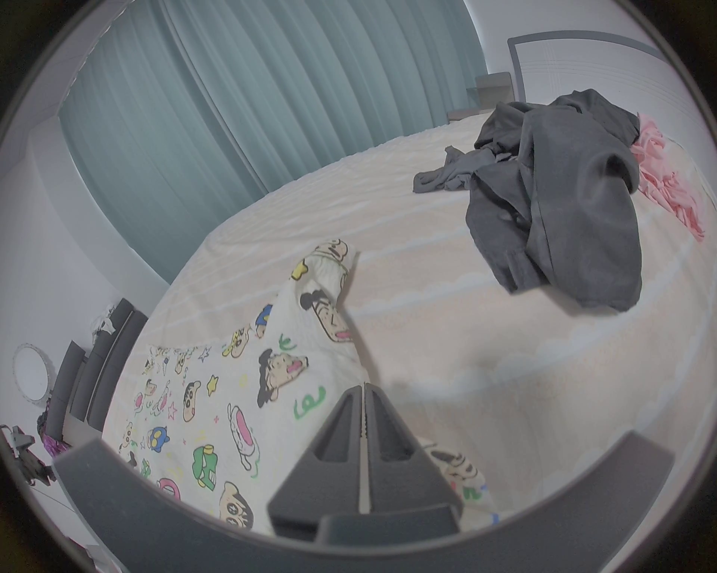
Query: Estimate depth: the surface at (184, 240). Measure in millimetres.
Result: 1336 millimetres
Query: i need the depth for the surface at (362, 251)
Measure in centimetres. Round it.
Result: 23 centimetres
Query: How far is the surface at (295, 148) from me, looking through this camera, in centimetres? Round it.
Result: 100 centimetres
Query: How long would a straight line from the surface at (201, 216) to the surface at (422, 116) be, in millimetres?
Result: 1743 millimetres
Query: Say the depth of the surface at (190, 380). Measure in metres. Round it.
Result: 0.19 metres
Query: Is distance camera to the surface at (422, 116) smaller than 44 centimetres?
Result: No
